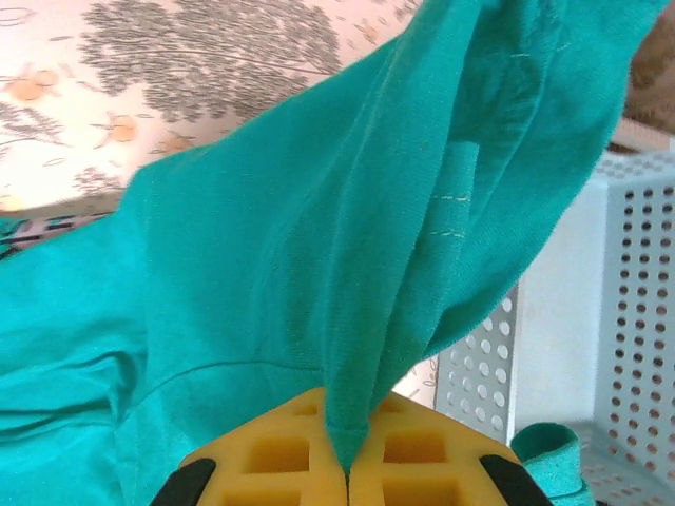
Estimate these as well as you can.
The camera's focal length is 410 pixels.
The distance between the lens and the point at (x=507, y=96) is 0.088 meters.
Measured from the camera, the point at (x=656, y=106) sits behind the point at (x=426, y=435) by 0.308 meters.
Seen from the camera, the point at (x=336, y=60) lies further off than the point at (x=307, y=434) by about 0.213 meters.
